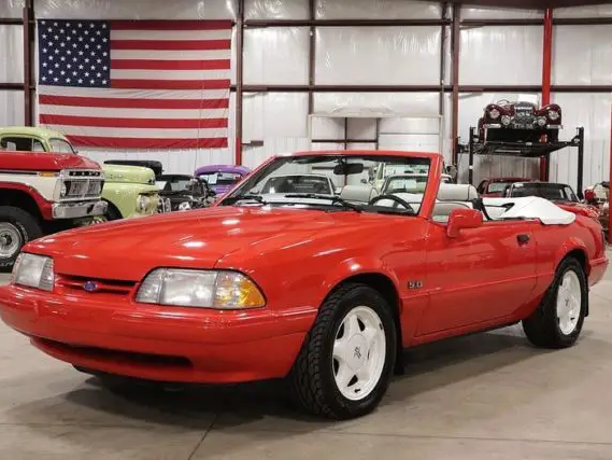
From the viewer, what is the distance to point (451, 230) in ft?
12.6

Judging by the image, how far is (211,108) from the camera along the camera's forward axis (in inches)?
757

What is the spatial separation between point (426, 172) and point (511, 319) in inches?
47.0

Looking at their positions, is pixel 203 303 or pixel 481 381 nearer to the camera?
pixel 203 303

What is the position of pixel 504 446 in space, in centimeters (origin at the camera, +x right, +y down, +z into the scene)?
(83, 91, 312)

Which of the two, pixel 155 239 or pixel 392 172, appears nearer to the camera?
pixel 155 239

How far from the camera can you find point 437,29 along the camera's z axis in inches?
762

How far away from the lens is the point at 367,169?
454cm

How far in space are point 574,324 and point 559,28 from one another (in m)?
15.7

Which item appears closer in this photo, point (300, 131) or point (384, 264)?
point (384, 264)

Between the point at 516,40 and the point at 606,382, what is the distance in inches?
647

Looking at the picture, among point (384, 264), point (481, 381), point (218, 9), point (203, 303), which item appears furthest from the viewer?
point (218, 9)

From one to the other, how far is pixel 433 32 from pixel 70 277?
57.4 feet

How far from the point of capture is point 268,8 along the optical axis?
765 inches

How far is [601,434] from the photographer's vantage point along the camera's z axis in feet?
10.8

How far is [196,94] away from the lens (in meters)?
19.2

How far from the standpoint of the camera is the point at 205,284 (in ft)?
9.74

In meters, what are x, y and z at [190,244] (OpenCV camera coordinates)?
(-0.49, 0.06, 3.14)

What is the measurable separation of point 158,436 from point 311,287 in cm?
91

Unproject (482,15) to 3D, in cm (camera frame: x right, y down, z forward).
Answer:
(458, -556, 1929)

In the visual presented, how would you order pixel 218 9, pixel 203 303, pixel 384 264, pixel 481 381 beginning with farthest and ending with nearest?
pixel 218 9 > pixel 481 381 > pixel 384 264 > pixel 203 303

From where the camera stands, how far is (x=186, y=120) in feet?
62.9

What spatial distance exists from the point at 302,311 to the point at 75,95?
1733cm
